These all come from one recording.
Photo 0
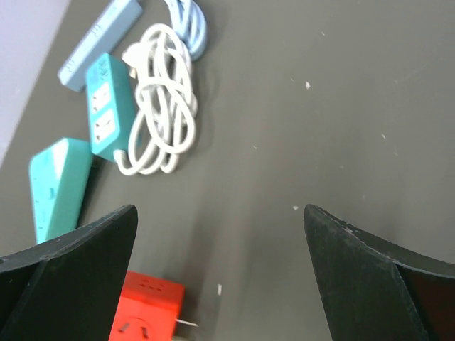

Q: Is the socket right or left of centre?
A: left
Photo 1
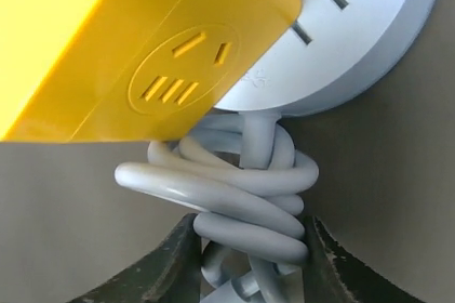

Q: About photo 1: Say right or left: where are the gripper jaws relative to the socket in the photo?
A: left
